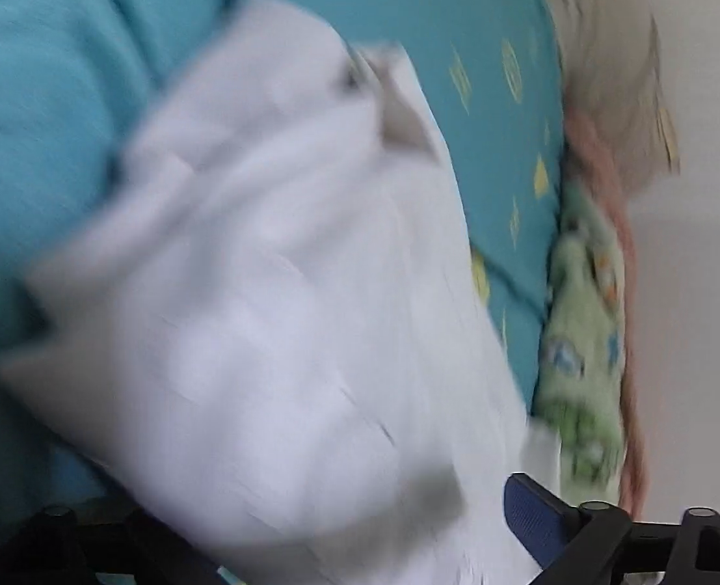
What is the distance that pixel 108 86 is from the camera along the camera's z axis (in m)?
0.097

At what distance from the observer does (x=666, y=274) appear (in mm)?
1107

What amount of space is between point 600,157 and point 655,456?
61.1 cm

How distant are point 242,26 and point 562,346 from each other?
24.19 inches

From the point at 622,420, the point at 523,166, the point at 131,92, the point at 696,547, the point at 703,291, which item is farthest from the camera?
the point at 703,291

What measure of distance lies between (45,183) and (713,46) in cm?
128.7

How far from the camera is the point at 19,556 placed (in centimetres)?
6.6

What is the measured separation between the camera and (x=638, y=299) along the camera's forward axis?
1092 millimetres

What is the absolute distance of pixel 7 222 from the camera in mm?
79

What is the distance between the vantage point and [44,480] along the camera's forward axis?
0.084m

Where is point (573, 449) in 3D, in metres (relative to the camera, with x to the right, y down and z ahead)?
(0.267, 0.189, 0.541)

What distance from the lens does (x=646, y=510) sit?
74.1 centimetres

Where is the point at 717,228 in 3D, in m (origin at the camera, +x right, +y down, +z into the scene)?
(1.038, -0.232, 1.137)

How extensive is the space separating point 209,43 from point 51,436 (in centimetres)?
11.0

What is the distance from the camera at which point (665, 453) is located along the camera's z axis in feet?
2.636

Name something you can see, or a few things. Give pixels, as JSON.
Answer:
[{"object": "white garment", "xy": [280, 316]}]

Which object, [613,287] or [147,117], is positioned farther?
[613,287]

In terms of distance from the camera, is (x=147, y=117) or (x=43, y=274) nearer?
(x=43, y=274)
